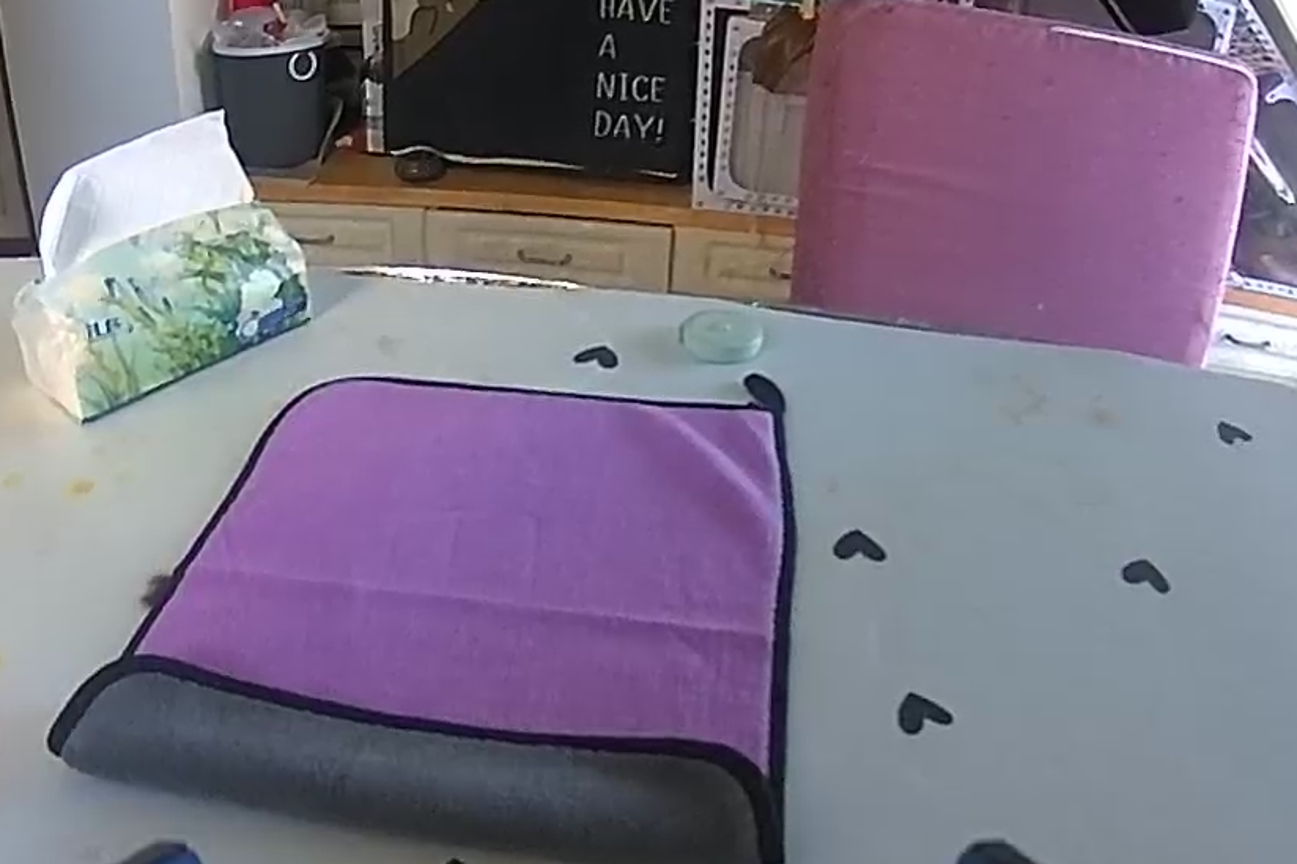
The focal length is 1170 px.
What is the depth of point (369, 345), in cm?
73.5
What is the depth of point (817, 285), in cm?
189.9
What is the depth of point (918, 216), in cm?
178.2
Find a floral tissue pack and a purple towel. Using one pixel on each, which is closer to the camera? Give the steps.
Floral tissue pack: pixel (156, 306), depth ≈ 65.7 cm
Purple towel: pixel (506, 617), depth ≈ 53.6 cm
Depths: 53.6 < 65.7
Answer: purple towel
